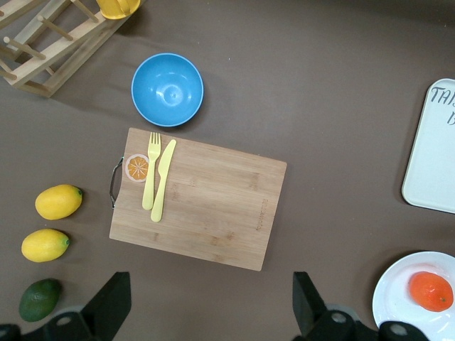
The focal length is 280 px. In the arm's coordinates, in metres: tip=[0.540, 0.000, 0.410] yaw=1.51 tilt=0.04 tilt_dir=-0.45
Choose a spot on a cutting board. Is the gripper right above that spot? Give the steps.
Cutting board: pixel (222, 195)
Going straight down, the gripper lands at: (227, 179)
Gap right in the picture ≈ -0.012 m
Gap up in the picture ≈ -0.032 m
Picture right, in the arm's axes = (cos(yaw), sin(yaw)) = (cos(1.51), sin(1.51)) = (0.061, 0.998)
Picture up, in the arm's axes = (-sin(yaw), cos(yaw)) = (-0.998, 0.061)
Move = gap right · picture right + gap up · picture up = -0.012 · (0.061, 0.998) + (-0.032) · (-0.998, 0.061) = (0.031, -0.014) m
New position = tip + move = (0.540, 0.000) + (0.031, -0.014) = (0.571, -0.014) m
Distance to move = √(0.031² + (-0.014)²) = 0.034 m
Lined up (within 0.02 m)? 0.034 ≥ 0.02, so no
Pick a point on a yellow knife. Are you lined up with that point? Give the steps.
Yellow knife: pixel (163, 167)
Going straight down, the gripper lands at: (227, 179)
Gap right in the picture ≈ -0.128 m
Gap up in the picture ≈ 0.028 m
Picture right, in the arm's axes = (cos(yaw), sin(yaw)) = (cos(1.51), sin(1.51)) = (0.061, 0.998)
Picture up, in the arm's axes = (-sin(yaw), cos(yaw)) = (-0.998, 0.061)
Move = gap right · picture right + gap up · picture up = -0.128 · (0.061, 0.998) + 0.028 · (-0.998, 0.061) = (-0.036, -0.126) m
New position = tip + move = (0.540, 0.000) + (-0.036, -0.126) = (0.504, -0.126) m
Distance to move = √((-0.036)² + (-0.126)²) = 0.131 m
Lined up (within 0.02 m)? 0.131 ≥ 0.02, so no
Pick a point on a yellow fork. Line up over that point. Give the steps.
Yellow fork: pixel (153, 152)
Going straight down, the gripper lands at: (227, 179)
Gap right in the picture ≈ -0.147 m
Gap up in the picture ≈ 0.059 m
Picture right, in the arm's axes = (cos(yaw), sin(yaw)) = (cos(1.51), sin(1.51)) = (0.061, 0.998)
Picture up, in the arm's axes = (-sin(yaw), cos(yaw)) = (-0.998, 0.061)
Move = gap right · picture right + gap up · picture up = -0.147 · (0.061, 0.998) + 0.059 · (-0.998, 0.061) = (-0.068, -0.143) m
New position = tip + move = (0.540, 0.000) + (-0.068, -0.143) = (0.472, -0.143) m
Distance to move = √((-0.068)² + (-0.143)²) = 0.158 m
Lined up before moving (within 0.02 m)? 0.158 ≥ 0.02, so no
